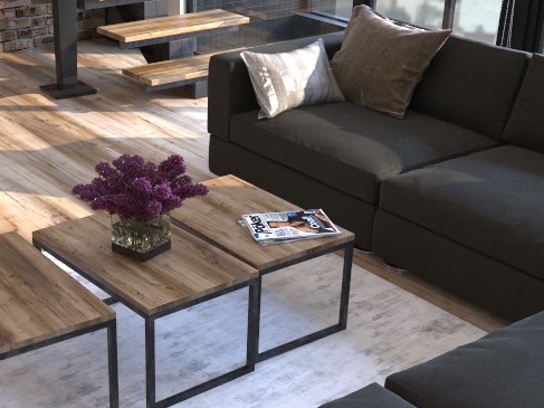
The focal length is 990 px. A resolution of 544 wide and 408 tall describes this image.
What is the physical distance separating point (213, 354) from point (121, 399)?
38cm

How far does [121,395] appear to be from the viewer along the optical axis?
290 cm

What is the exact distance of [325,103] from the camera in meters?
4.45

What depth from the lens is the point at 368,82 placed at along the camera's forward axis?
4.37 metres

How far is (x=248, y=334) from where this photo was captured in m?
3.01

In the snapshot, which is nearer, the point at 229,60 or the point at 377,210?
the point at 377,210

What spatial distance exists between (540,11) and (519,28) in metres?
0.11

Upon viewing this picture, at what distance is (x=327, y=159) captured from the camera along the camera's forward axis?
12.9 ft

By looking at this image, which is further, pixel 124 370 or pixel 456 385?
pixel 124 370

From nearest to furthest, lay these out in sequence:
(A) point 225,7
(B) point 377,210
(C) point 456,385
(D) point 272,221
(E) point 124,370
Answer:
(C) point 456,385 → (E) point 124,370 → (D) point 272,221 → (B) point 377,210 → (A) point 225,7

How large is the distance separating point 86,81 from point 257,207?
2.97 meters

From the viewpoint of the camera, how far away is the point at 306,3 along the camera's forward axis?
5.74m

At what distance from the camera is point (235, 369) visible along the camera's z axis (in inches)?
121

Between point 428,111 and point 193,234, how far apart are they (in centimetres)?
158

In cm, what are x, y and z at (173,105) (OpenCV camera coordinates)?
(-56, -56, 563)

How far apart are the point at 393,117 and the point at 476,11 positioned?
2.96 ft

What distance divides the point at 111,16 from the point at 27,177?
264cm

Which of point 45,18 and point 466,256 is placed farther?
point 45,18

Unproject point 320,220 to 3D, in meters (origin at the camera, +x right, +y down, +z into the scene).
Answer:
(0.15, 0.06, 3.27)

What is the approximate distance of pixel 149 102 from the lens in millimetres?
5677

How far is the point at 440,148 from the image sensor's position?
4014mm

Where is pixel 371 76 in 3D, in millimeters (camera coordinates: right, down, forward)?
(420, -542, 4356)

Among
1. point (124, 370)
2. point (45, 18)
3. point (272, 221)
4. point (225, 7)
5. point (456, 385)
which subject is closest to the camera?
point (456, 385)
